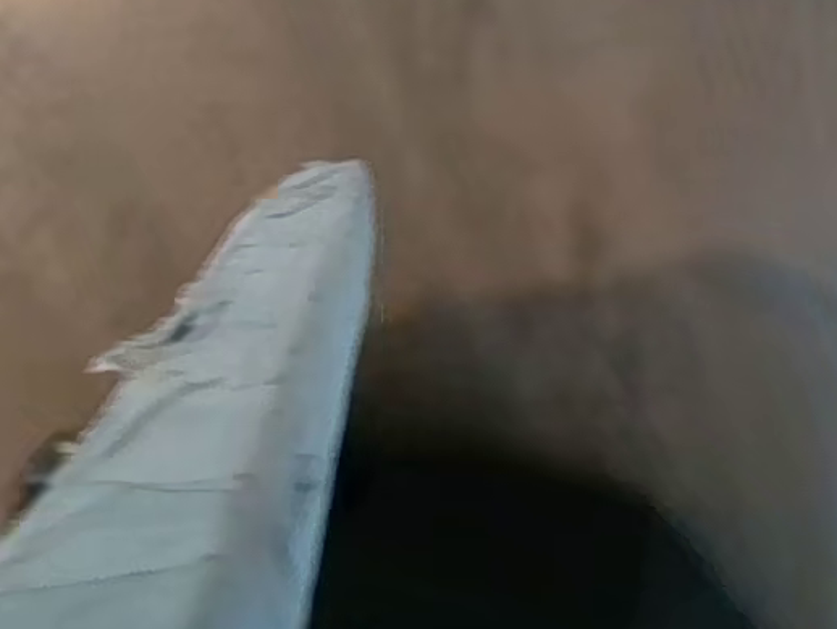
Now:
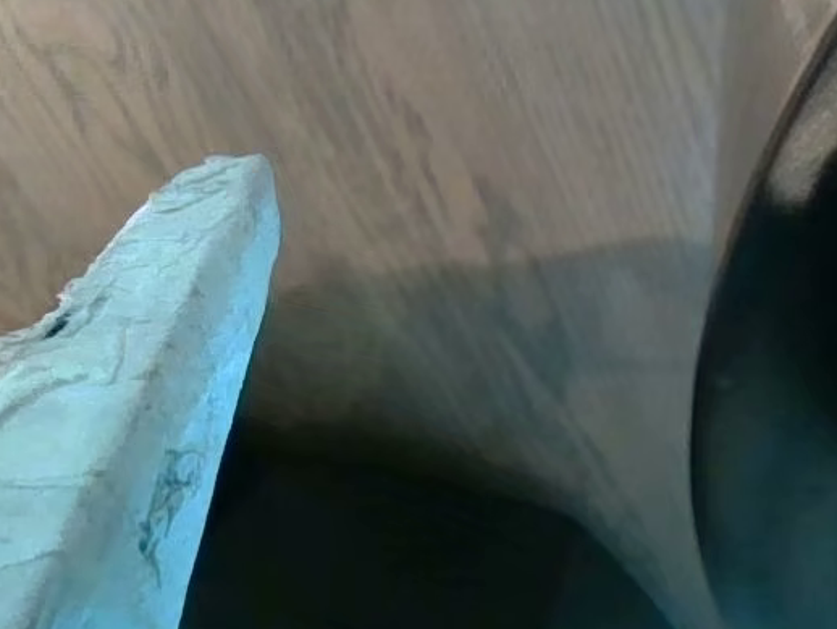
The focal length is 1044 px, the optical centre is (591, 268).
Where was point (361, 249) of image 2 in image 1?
[469, 276]
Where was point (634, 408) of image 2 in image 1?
[701, 405]
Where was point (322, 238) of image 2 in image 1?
[432, 265]
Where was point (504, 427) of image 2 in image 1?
[587, 430]
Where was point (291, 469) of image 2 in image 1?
[407, 474]
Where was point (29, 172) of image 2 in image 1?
[186, 223]
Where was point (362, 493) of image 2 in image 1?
[473, 489]
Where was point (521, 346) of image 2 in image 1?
[604, 354]
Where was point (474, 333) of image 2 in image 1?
[564, 345]
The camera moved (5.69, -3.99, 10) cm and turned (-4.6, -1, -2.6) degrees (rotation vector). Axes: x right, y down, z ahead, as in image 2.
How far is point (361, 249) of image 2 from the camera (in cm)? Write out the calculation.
Match in image 1: (469, 276)
Lens distortion: small
Without the rotation = (469, 276) rotated by (4.6, 1, 2.6) degrees = (489, 187)
Parallax in x = 489 - 361 = 128 px
Pixels from centre = 489 - 591 = -102 px
Depth = (focal length * move right - pixels from centre * move ahead) / parallax = (1044 * 5.69 - (-102) * 10) / 128 = (5940.36 - (-1020)) / 128 = 6960.36 / 128 = 54.4 cm
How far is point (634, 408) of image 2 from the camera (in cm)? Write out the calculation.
Match in image 1: (701, 405)
Lens distortion: small
Without the rotation = (701, 405) rotated by (4.6, 1, 2.6) degrees = (714, 326)
Parallax in y = 326 - 408 = -82 px
Pixels from centre = 326 - 268 = 58 px
Depth = (focal length * move down - pixels from centre * move ahead) / parallax = (1044 * (-3.99) - 58 * 10) / (-82) = (-4165.56 - 580) / (-82) = -4745.56 / (-82) = 57.9 cm
